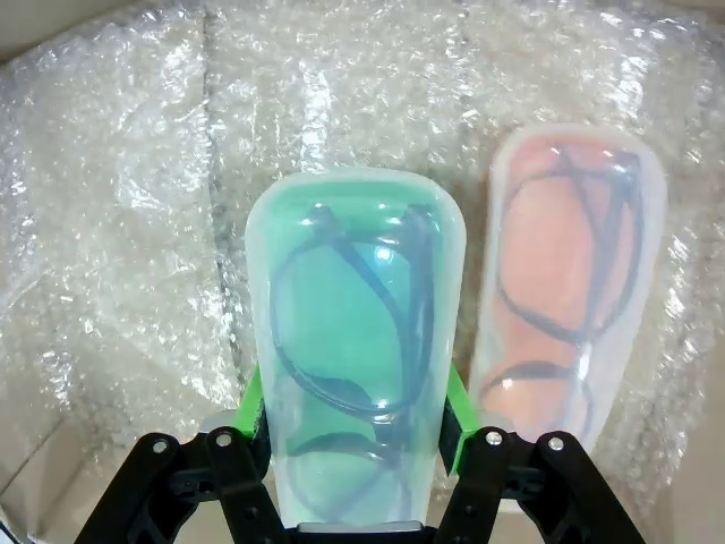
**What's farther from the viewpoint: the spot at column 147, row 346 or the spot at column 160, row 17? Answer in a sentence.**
The spot at column 147, row 346 is deeper.

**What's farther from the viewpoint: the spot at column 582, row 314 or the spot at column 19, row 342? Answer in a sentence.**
The spot at column 19, row 342 is deeper.

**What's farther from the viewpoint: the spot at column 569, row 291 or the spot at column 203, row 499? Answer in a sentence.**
The spot at column 569, row 291 is deeper.

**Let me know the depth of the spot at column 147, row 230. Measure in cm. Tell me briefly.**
Estimated at 15.9 cm.

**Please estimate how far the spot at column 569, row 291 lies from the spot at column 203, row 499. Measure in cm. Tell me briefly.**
approx 13.5 cm

